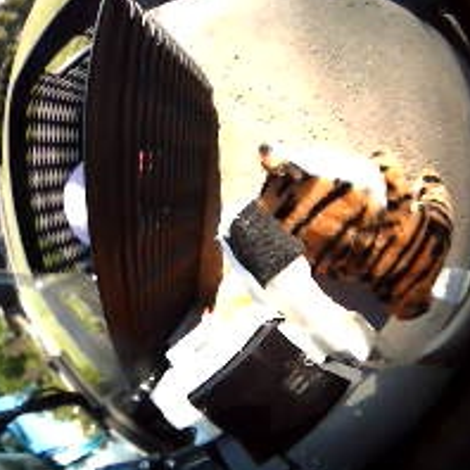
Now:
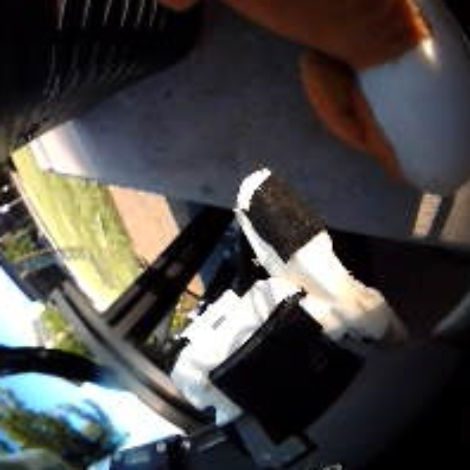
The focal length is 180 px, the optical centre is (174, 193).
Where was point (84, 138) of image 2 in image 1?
hidden
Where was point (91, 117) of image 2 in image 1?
hidden
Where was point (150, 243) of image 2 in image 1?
hidden
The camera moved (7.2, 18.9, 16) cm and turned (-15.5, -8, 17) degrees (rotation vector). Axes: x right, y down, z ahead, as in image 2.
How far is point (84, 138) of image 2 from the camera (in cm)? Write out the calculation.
Same point in image 1: hidden, so can't triangulate
Depth ~ 27.3 cm
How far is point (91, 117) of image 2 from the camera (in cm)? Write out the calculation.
Same point in image 1: hidden, so can't triangulate
Depth ~ 23.1 cm
